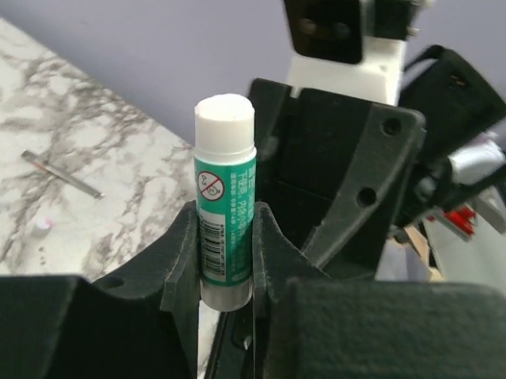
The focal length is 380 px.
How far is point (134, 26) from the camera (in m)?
0.72
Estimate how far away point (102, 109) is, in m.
0.73
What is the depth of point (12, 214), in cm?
50.0
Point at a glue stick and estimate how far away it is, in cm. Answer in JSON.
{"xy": [225, 151], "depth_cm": 10.7}
